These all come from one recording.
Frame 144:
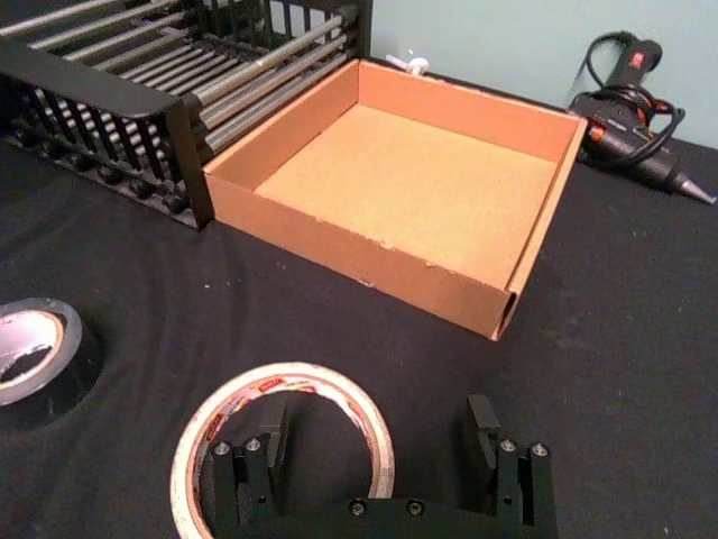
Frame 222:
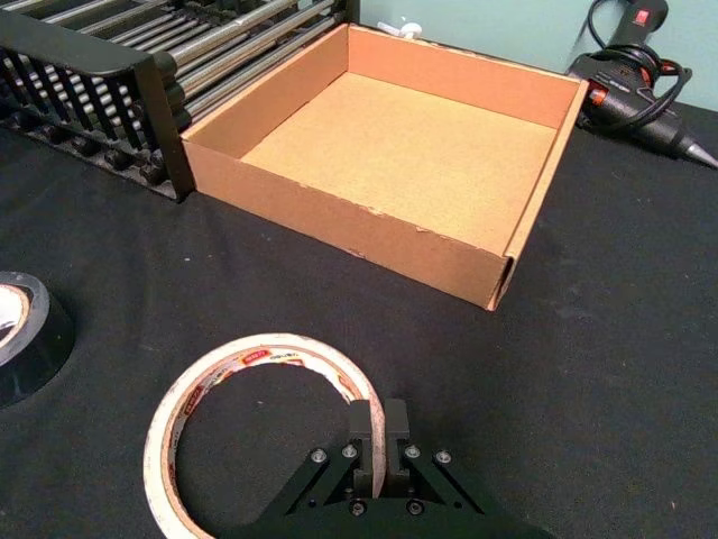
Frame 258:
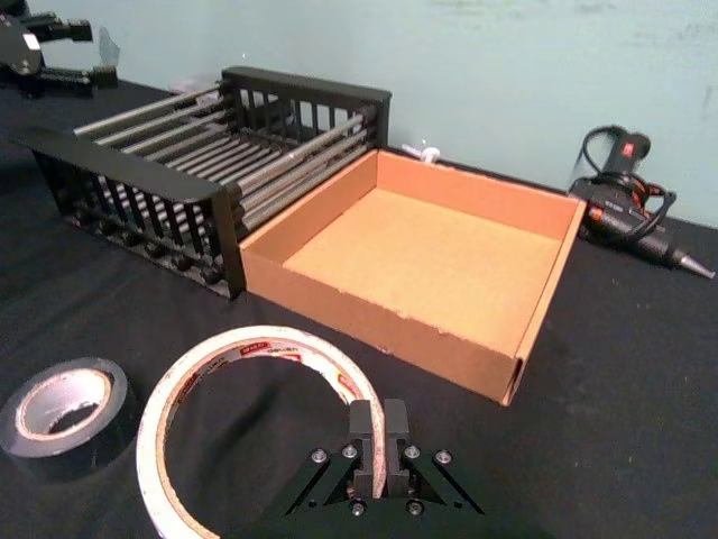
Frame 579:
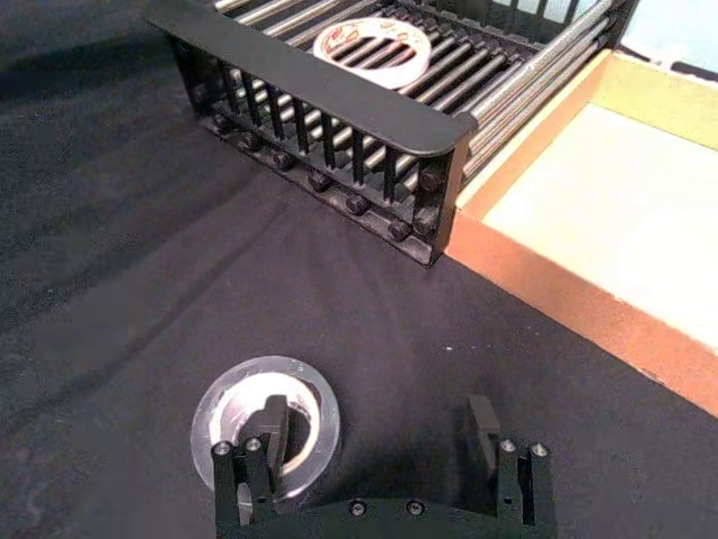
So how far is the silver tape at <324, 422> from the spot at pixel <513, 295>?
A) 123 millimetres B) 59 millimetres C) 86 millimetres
A)
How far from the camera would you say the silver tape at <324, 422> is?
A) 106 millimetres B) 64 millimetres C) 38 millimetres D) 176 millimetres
D)
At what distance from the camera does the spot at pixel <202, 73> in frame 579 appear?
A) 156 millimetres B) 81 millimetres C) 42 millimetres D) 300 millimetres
D)
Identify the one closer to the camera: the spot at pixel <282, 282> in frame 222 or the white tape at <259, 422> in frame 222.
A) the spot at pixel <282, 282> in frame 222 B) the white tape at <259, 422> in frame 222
B)
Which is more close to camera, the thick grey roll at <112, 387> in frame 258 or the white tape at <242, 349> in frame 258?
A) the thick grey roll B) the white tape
B)
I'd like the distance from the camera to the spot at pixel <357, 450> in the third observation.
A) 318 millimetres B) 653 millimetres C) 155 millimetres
C)
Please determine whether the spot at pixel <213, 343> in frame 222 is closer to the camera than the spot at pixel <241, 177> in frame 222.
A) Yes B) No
A)
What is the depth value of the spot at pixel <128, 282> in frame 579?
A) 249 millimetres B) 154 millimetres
A)
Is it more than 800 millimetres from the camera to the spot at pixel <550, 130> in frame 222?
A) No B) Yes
A)
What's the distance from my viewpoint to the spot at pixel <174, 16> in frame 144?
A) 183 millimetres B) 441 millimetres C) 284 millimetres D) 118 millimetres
B)
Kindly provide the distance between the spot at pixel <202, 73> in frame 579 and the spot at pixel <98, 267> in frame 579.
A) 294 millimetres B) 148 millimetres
B)
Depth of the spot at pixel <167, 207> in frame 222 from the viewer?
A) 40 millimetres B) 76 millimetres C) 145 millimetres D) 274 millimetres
D)
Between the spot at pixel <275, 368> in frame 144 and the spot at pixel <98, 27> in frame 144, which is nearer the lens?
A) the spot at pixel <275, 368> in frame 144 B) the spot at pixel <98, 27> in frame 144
A)
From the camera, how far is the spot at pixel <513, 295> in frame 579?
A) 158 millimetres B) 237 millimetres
B)
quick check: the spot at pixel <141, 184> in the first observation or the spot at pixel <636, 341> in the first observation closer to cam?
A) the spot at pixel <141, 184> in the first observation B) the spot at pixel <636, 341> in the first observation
B)
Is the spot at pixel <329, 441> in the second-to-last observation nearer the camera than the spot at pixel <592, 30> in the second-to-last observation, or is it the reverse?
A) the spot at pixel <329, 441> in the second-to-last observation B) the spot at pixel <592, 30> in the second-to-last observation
A)
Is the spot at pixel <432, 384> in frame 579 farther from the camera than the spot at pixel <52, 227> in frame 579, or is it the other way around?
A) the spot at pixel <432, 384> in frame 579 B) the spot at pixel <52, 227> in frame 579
B)
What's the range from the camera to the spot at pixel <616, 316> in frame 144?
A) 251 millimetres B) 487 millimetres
A)
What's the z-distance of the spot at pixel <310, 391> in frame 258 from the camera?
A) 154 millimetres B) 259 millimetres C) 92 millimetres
B)
